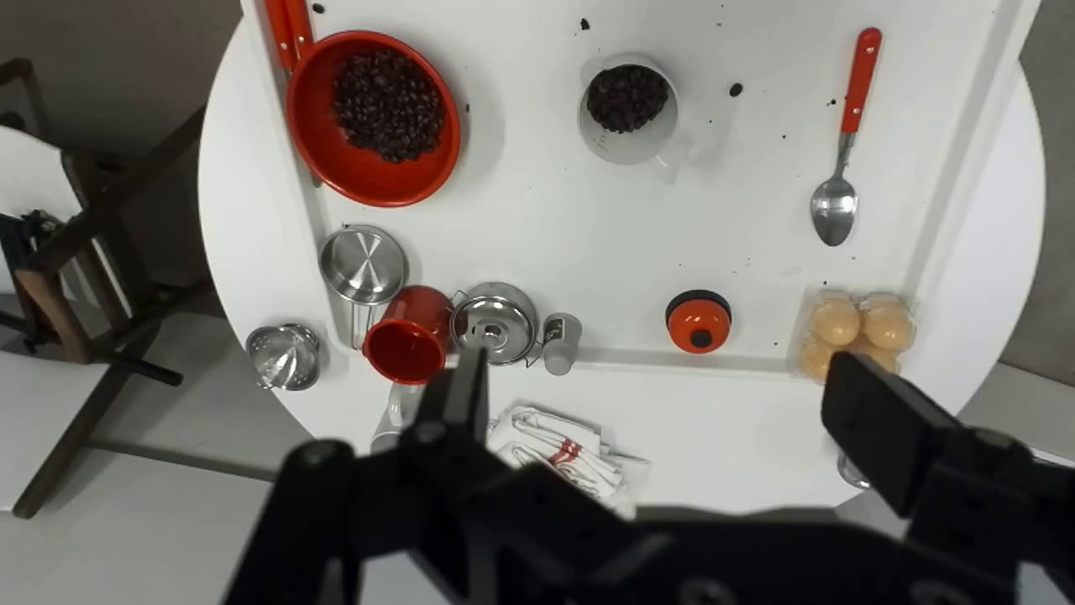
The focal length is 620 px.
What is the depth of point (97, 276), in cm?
123.3
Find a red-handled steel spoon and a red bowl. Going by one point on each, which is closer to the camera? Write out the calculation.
Red-handled steel spoon: pixel (834, 202), depth ≈ 59.4 cm
Red bowl: pixel (382, 183), depth ≈ 66.1 cm
Comparison: 59.4 < 66.1
Closer to the camera: red-handled steel spoon
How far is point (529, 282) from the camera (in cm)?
70.8
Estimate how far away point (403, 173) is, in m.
0.66
